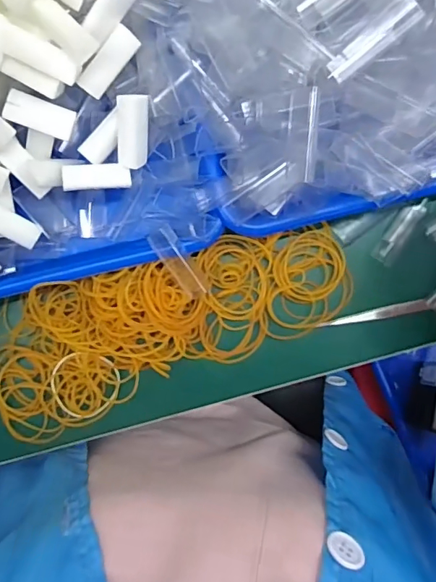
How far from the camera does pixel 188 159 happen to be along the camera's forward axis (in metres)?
0.344

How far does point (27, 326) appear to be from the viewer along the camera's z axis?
0.362m

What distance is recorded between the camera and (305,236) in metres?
0.365

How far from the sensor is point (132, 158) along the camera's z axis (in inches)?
12.44

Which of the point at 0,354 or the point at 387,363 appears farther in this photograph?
the point at 387,363

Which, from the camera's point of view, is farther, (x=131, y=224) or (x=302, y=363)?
(x=302, y=363)

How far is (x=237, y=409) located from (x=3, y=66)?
0.346 meters

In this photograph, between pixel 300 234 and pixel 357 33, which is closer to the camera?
pixel 357 33

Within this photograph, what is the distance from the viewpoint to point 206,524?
0.908 feet

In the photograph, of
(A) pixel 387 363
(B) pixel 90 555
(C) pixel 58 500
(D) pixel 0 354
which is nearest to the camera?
(B) pixel 90 555

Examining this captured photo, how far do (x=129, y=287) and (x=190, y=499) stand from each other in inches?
5.53

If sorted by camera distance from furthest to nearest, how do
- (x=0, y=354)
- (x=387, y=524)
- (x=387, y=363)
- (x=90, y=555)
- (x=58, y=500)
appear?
(x=387, y=363)
(x=0, y=354)
(x=387, y=524)
(x=58, y=500)
(x=90, y=555)

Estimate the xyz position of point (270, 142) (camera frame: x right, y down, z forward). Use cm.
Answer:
(3.5, -10.3, 33.0)

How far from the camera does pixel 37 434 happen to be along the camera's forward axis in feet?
1.187

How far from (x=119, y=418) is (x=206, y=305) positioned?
0.109 meters

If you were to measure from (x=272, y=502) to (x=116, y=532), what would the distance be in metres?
0.094

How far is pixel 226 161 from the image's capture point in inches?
13.27

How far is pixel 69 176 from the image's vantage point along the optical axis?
0.310 meters

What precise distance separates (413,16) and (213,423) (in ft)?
1.091

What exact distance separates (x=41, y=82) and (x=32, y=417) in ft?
0.787

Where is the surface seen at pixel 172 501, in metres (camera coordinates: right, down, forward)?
(-0.028, 0.125, 0.297)

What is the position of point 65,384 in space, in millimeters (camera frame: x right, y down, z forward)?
(-113, 68, 354)

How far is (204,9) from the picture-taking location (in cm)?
28.8
